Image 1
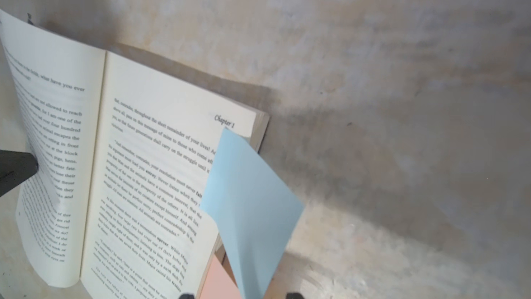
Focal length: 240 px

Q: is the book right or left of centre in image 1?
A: left
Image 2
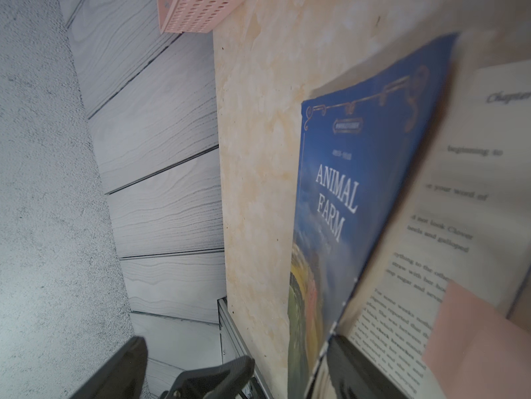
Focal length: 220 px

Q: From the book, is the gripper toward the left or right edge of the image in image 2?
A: left
